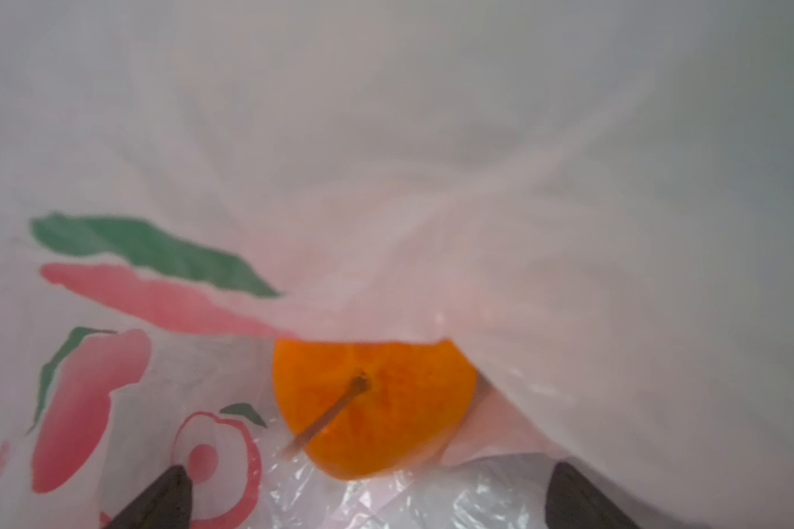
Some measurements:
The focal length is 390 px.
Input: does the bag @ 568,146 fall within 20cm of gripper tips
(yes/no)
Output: Yes.
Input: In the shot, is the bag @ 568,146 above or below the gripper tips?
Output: Above.
